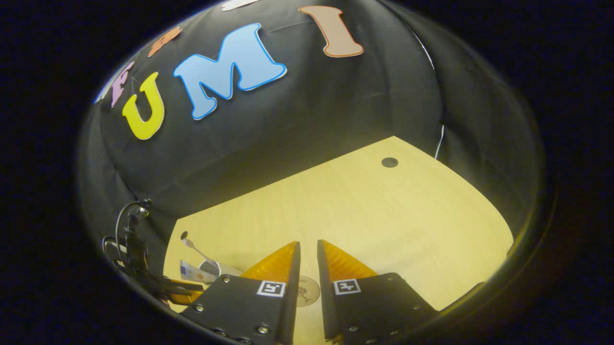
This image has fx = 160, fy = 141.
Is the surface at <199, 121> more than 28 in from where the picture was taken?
No
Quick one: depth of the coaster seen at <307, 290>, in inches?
Roughly 7.9 in
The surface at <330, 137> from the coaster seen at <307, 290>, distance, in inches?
Roughly 18.0 in
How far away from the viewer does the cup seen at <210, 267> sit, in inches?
Roughly 9.0 in
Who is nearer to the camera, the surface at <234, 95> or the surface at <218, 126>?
The surface at <234, 95>
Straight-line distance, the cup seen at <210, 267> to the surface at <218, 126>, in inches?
Roughly 16.7 in
